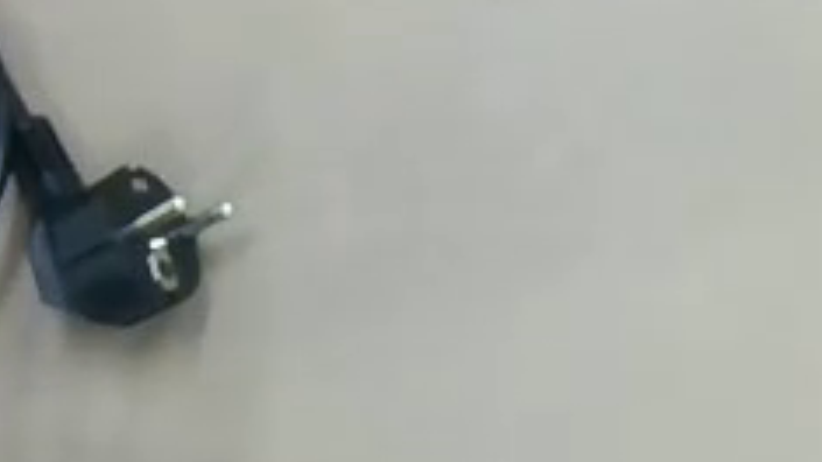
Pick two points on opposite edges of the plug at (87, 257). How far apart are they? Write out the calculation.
Physical size: about 3.9 cm
Edges: (63, 311), (129, 168)
Size in the image = sqrt((129 - 63)^2 + (311 - 168)^2) = 157 px
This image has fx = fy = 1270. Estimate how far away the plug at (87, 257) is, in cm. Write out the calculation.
Distance = focal length * physical size / size in the image = 1270 * 3.9 / 157 = 31.5 cm
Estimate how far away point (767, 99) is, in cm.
31.8
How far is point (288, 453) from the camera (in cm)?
32.9
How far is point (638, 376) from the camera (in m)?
0.322
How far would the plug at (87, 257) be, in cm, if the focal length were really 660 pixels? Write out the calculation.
Distance = focal length * physical size / size in the image = 660 * 3.9 / 157 = 16.4 cm
